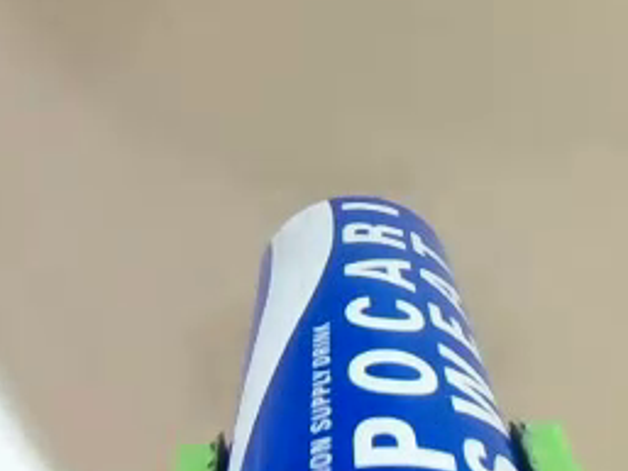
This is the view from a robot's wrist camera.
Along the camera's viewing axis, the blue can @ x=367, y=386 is 13 cm out.
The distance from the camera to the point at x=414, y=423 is 12 cm.
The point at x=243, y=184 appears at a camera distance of 46 cm.
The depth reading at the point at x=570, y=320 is 45 cm.
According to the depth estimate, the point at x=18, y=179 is 46 cm from the camera.
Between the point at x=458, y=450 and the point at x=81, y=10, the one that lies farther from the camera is the point at x=81, y=10.
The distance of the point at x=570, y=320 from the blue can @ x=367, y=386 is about 35 cm.
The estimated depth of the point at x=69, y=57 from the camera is 47 cm.
